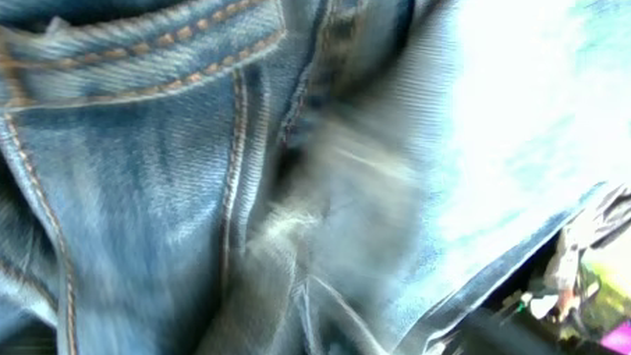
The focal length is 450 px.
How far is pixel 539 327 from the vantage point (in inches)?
22.57

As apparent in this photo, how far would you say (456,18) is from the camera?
0.492ft

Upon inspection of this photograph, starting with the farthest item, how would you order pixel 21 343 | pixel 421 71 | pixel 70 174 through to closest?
pixel 421 71
pixel 70 174
pixel 21 343

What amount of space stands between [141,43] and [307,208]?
87 mm

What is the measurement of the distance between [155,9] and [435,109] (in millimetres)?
99

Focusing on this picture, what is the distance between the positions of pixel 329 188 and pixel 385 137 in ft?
0.086

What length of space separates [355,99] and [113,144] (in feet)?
0.273

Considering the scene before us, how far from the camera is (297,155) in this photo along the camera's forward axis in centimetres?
15.5

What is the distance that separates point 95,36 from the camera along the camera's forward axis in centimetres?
8.5

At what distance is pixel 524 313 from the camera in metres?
0.590

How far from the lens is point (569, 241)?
0.591 m

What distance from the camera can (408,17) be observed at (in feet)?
0.484

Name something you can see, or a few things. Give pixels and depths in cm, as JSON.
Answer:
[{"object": "stitched pocket", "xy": [138, 43], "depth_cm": 9.1}]

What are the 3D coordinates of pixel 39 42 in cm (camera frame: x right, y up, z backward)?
(-5.2, 2.6, -8.0)

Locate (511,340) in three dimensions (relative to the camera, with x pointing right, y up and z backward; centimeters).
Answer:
(3.3, -2.8, -8.1)

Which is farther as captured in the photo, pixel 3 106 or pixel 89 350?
pixel 89 350

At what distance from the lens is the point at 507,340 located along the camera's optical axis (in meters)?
0.081

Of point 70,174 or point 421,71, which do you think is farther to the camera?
point 421,71
